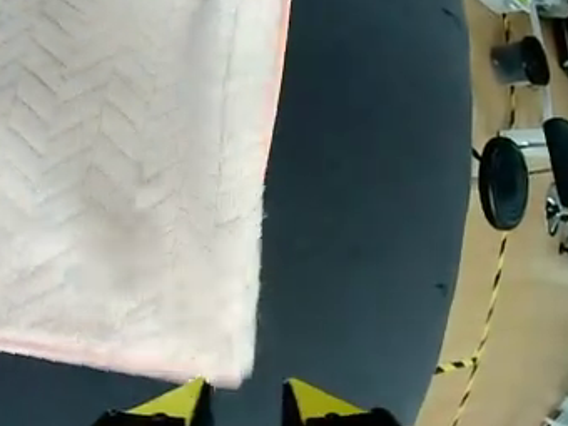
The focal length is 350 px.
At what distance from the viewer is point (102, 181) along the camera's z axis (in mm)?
160

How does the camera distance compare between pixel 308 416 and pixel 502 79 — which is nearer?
pixel 308 416

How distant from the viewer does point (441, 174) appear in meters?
0.287

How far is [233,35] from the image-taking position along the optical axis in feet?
0.622

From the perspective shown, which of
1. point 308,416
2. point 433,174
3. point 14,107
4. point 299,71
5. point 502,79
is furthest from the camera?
point 502,79

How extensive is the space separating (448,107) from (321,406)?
0.288m

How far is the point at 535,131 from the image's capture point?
4.181 ft

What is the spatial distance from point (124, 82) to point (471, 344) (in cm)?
178.3

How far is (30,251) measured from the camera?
142 millimetres

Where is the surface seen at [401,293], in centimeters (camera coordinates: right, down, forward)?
(9.9, 6.4, 27.6)

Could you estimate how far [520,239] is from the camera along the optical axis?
1588 millimetres

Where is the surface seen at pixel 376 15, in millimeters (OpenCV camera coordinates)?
(80, -167, 255)

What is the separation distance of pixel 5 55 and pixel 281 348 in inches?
10.12

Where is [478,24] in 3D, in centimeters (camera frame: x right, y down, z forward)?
(97.7, -96.8, 137.7)

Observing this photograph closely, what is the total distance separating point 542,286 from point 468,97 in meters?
2.138

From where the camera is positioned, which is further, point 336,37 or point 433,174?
point 433,174

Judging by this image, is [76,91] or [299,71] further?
[299,71]

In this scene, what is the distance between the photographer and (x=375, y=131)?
0.257 metres

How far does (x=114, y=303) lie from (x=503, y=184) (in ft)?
3.654

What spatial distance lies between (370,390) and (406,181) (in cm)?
17.9

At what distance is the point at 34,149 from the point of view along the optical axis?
0.469ft

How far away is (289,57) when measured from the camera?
0.744ft

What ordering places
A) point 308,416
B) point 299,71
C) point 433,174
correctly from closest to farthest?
point 308,416 < point 299,71 < point 433,174
